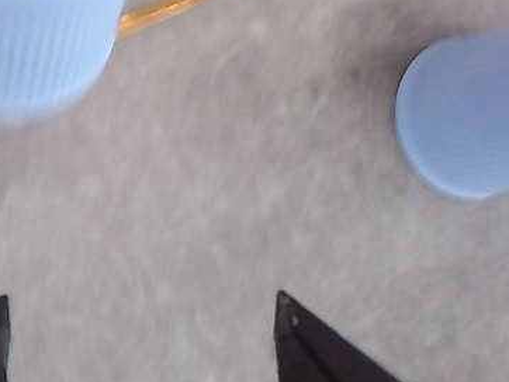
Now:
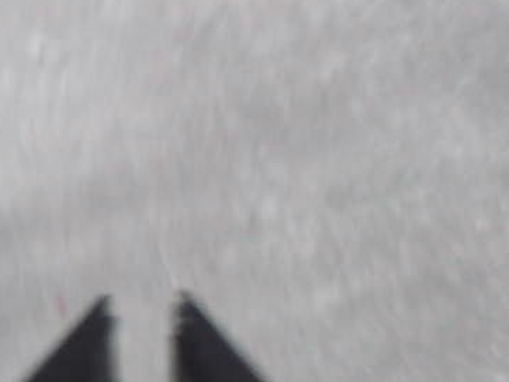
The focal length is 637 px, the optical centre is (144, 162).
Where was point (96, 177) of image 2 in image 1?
out of view
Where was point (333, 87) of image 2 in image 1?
[272, 225]
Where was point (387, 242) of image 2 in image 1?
out of view
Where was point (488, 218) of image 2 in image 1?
[438, 332]
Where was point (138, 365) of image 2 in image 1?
out of view
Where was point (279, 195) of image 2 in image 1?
[217, 367]
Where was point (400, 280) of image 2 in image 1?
out of view
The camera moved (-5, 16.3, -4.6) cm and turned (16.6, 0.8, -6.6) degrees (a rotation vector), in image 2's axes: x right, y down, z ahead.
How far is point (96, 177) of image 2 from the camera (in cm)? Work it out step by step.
Same point in image 1: out of view, so can't triangulate
Depth by eye ≈ 27.9 cm
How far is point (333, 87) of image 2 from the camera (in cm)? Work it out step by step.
Same point in image 1: (272, 225)
Lens distortion: small
Corrected for the turn = (272, 225) rotated by (-16.6, -0.8, 6.6) degrees = (252, 437)
Parallax in y = 437 - 87 = 350 px
Pixels from centre = 437 - 162 = 275 px
Depth = (focal length * move down - pixels from centre * move ahead) / parallax = (637 * 16.3 - 275 * (-4.6)) / 350 = (10383.1 - (-1265)) / 350 = 11648.1 / 350 = 33.3 cm
